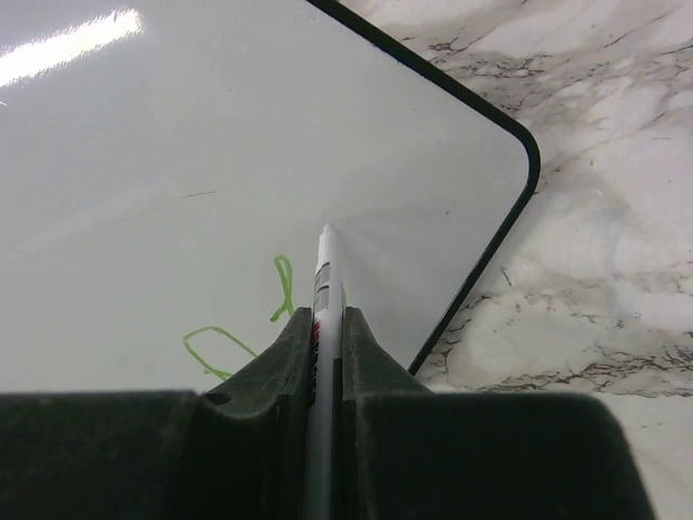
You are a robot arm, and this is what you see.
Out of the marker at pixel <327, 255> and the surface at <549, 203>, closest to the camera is the marker at pixel <327, 255>.
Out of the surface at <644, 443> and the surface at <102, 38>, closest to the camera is the surface at <102, 38>.
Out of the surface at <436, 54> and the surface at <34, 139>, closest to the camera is the surface at <34, 139>.
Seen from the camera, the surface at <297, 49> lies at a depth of 165 millimetres.
